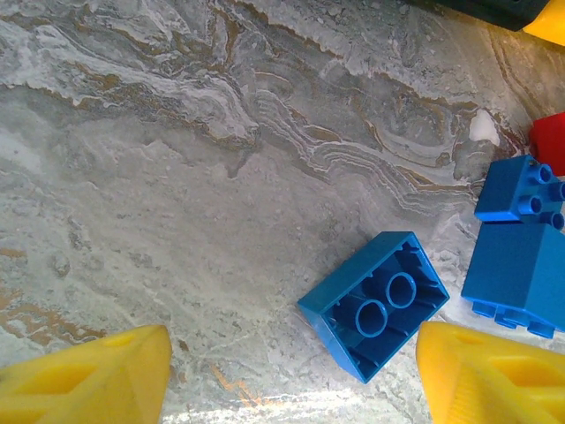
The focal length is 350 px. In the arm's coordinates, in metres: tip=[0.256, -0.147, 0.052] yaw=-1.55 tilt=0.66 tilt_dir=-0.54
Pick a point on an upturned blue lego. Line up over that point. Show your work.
Upturned blue lego: at (375, 306)
Where the gripper would land: (252, 316)
Gap right in the picture ≈ 0.041 m
Gap up in the picture ≈ 0.004 m
Picture right, in the arm's axes = (cos(yaw), sin(yaw)) = (cos(-1.55), sin(-1.55)) = (0.021, -1.000)
Picture up, in the arm's axes = (-sin(yaw), cos(yaw)) = (1.000, 0.021)
Move = gap right · picture right + gap up · picture up = 0.041 · (0.021, -1.000) + 0.004 · (1.000, 0.021) = (0.005, -0.041) m
Target = tip + move = (0.256, -0.147) + (0.005, -0.041) = (0.261, -0.188) m
Length of the move = √(0.005² + (-0.041)²) = 0.041 m
Lined up before moving (within 0.02 m)? 0.041 ≥ 0.02, so no
